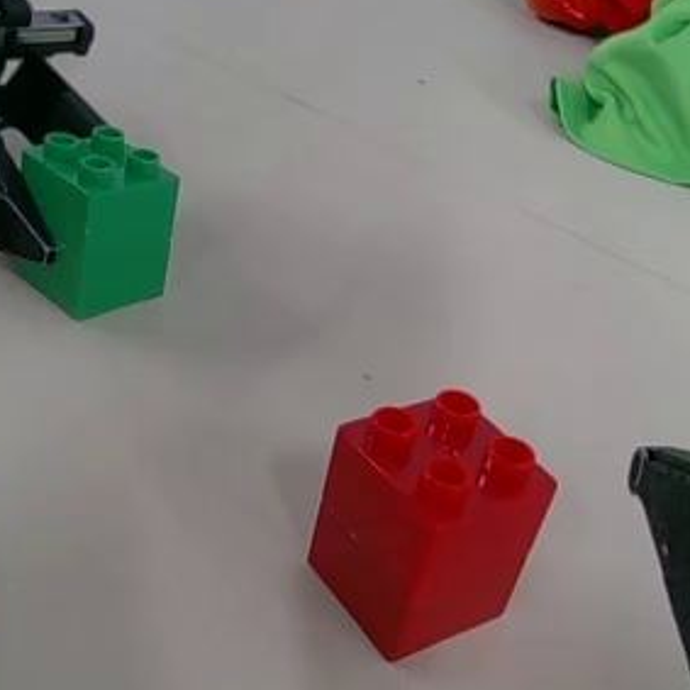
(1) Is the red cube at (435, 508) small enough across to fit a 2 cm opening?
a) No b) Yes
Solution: a)
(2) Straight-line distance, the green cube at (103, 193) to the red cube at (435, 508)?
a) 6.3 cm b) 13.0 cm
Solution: b)
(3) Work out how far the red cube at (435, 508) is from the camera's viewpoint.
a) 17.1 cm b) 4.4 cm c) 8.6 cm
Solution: a)
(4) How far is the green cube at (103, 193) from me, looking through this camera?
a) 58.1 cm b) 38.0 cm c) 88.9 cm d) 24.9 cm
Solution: d)
